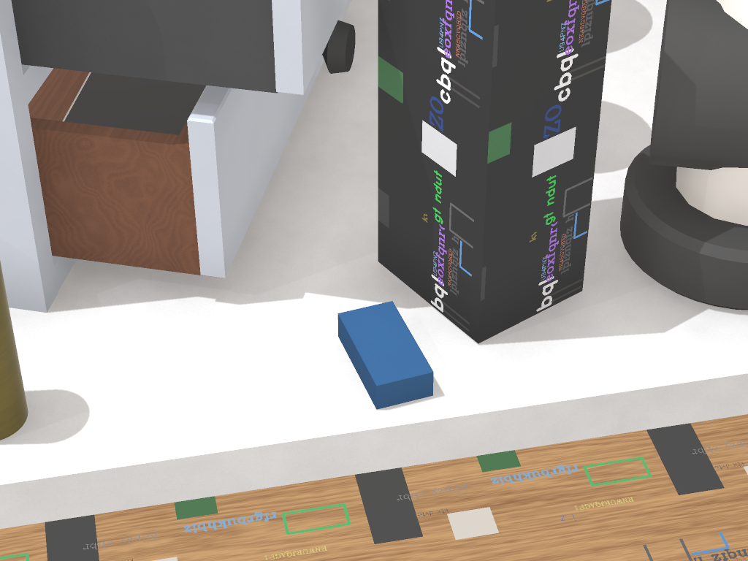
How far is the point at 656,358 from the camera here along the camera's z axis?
735 millimetres

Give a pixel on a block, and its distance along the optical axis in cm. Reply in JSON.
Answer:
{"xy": [385, 355], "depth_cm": 71.4}

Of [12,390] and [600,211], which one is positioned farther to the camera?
[600,211]

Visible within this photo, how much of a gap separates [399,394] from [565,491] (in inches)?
33.92

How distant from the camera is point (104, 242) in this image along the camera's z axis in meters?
0.758

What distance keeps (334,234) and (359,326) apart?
0.090 meters

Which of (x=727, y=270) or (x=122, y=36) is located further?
(x=727, y=270)

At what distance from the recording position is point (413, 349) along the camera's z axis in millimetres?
717

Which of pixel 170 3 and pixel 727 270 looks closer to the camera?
pixel 170 3

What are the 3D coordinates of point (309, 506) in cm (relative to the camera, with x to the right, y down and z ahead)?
(-6.1, 21.3, 152.4)

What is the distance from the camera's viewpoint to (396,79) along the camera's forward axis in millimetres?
712

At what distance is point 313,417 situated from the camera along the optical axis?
705mm

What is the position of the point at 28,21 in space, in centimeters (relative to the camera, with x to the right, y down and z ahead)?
(-14.7, -11.1, 69.0)

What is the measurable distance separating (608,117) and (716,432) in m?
0.779

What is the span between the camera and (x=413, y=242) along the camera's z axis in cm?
75.5

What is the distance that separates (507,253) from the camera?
720 mm

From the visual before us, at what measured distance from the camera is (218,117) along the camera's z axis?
70.7 centimetres

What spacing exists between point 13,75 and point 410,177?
0.593ft
